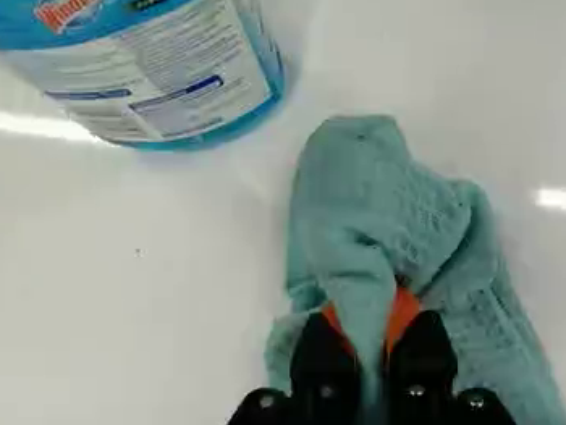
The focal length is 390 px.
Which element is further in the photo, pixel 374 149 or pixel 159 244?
pixel 159 244

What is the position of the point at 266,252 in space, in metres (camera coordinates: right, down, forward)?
(-0.008, 0.023, 0.226)

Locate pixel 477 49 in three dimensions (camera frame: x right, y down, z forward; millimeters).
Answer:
(120, -102, 226)

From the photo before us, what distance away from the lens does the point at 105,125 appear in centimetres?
21.8

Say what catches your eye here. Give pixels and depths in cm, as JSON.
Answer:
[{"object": "green towel", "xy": [484, 345], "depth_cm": 14.8}]

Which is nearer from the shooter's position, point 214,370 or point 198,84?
point 198,84

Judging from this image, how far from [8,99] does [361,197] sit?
0.255 meters

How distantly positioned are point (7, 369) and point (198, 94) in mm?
188

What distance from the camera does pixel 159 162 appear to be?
10.07 inches

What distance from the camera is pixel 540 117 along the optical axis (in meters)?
0.206

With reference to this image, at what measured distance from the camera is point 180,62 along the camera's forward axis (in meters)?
0.180

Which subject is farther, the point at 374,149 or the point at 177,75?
the point at 177,75

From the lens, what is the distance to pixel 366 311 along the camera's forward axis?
12.3cm

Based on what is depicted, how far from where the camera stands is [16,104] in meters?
0.288

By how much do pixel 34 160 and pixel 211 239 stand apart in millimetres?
124

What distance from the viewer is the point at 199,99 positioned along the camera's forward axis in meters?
0.203

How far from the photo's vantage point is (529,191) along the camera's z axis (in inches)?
7.78

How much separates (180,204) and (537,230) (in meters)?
0.207
